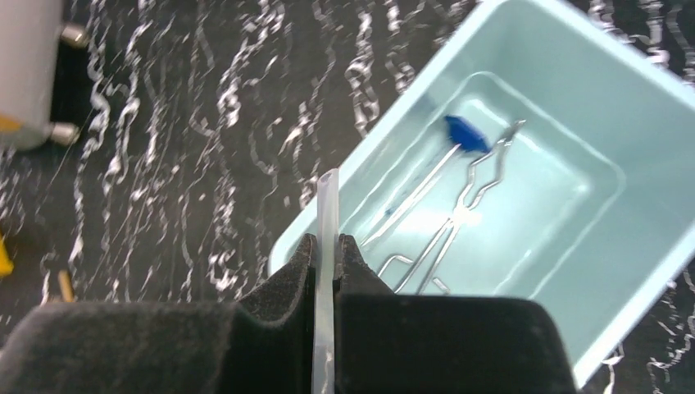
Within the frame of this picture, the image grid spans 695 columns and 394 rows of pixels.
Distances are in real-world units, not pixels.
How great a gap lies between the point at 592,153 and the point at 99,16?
0.600 m

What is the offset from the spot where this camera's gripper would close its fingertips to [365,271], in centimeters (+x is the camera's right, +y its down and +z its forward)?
(1.3, 0.2, -5.0)

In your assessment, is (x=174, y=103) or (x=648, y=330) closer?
(x=648, y=330)

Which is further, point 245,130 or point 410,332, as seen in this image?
point 245,130

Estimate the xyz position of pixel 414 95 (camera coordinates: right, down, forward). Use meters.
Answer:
(0.048, -0.076, 0.256)

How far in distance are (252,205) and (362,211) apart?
5.14 inches

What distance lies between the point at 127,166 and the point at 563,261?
49.3 cm

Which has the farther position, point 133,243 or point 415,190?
point 133,243

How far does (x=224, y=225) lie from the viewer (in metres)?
0.411

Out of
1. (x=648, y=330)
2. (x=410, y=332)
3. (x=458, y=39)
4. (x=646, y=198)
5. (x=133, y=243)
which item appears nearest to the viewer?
(x=410, y=332)

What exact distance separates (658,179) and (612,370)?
204mm

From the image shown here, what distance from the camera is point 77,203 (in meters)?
0.432

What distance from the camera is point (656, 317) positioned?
0.357 meters

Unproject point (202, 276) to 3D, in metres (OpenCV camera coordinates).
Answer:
(-0.167, 0.087, 0.408)

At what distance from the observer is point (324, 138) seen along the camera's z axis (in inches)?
16.12

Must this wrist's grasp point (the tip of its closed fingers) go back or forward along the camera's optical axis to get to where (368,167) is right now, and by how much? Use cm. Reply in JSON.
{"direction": "forward", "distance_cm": 13.4}

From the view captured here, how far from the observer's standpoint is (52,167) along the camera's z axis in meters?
0.440

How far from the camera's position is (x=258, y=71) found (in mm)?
426

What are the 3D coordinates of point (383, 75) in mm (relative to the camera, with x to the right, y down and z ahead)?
(41, -144, 410)

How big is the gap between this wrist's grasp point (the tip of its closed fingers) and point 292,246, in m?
0.111

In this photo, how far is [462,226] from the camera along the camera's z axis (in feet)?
1.253

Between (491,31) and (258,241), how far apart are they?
308 mm

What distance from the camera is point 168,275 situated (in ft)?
1.352

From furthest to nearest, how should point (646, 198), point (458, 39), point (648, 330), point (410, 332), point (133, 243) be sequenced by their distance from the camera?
point (133, 243) → point (648, 330) → point (646, 198) → point (458, 39) → point (410, 332)

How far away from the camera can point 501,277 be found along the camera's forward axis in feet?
1.224

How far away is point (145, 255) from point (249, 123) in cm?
19.9

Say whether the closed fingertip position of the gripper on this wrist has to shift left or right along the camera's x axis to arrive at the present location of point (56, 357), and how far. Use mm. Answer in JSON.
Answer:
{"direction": "left", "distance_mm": 17}
